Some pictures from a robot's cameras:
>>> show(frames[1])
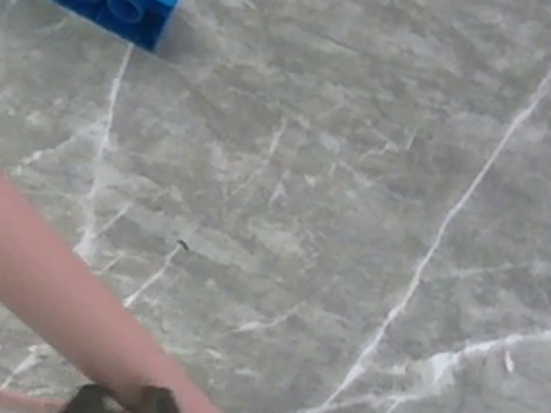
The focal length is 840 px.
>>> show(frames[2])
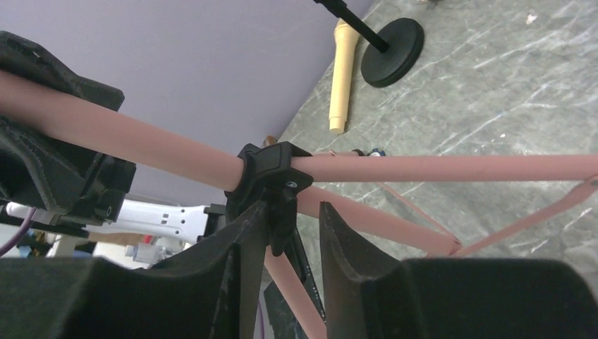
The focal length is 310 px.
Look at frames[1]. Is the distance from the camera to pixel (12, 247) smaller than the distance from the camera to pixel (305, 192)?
Yes.

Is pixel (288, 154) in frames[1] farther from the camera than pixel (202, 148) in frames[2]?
Yes.

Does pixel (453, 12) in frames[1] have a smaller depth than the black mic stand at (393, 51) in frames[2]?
Yes.

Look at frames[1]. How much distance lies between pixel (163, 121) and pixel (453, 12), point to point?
6 inches.

